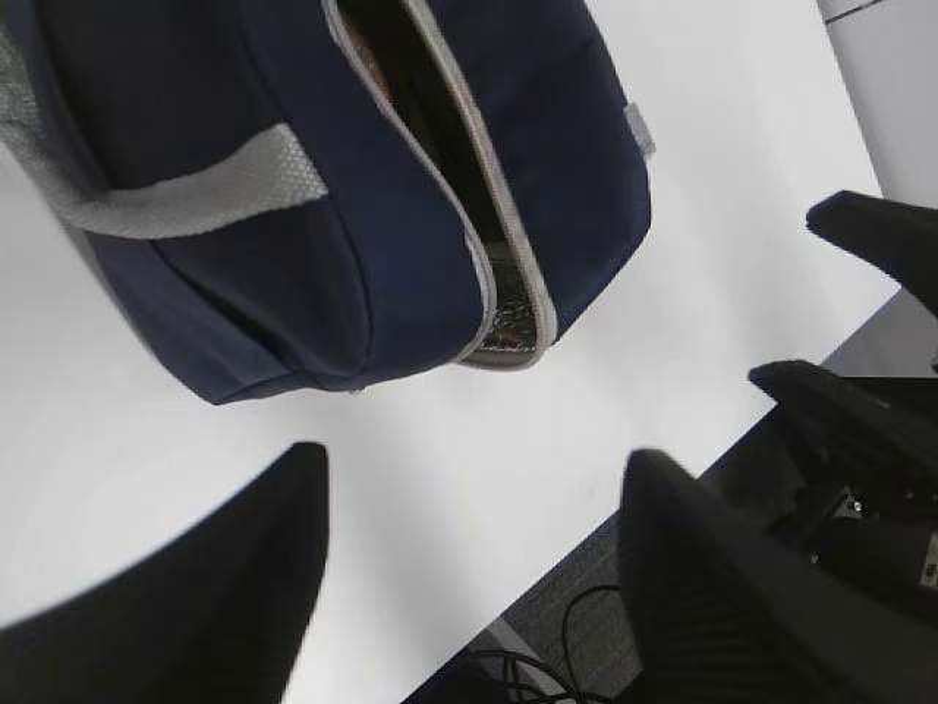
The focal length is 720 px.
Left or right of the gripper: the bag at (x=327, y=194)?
Left, judging by the image.
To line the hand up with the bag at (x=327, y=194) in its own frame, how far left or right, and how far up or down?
You'd move 3.4 cm to the left and 4.3 cm up.
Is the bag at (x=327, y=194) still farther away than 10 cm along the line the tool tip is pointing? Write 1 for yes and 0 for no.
0
